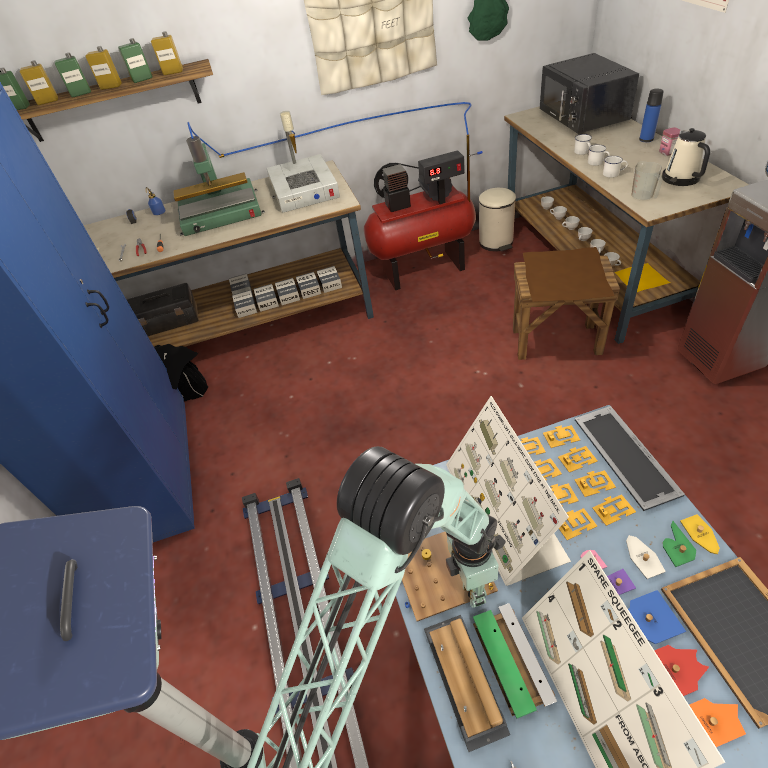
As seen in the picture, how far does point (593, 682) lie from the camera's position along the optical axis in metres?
1.20

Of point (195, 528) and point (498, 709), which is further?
point (195, 528)

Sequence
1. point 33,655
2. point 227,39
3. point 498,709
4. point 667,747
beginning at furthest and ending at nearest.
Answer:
point 227,39 → point 498,709 → point 667,747 → point 33,655

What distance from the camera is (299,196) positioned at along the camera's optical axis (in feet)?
10.01

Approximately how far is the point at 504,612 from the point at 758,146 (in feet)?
8.43

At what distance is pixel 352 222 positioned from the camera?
10.280 feet

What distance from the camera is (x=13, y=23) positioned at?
2.62 meters

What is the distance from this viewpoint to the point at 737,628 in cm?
132.8

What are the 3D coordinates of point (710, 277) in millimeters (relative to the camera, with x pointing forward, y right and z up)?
(2688, 1590, 519)

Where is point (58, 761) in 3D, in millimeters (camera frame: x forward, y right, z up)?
(2082, -1227, -1424)

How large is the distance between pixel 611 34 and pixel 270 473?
327.8 centimetres

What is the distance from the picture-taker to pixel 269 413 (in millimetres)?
3174

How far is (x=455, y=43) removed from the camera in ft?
10.75

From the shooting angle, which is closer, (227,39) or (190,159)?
(227,39)

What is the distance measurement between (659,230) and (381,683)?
304.6 cm

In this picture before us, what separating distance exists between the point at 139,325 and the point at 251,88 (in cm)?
147.9

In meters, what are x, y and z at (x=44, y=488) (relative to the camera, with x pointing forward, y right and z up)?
(2.227, -1.370, -0.422)

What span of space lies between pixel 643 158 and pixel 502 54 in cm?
112.6

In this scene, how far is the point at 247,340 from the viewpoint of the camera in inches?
143.69

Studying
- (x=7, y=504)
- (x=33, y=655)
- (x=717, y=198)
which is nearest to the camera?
(x=33, y=655)

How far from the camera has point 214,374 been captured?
346.1cm

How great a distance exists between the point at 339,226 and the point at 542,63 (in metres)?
1.65

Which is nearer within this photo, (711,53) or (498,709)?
(498,709)
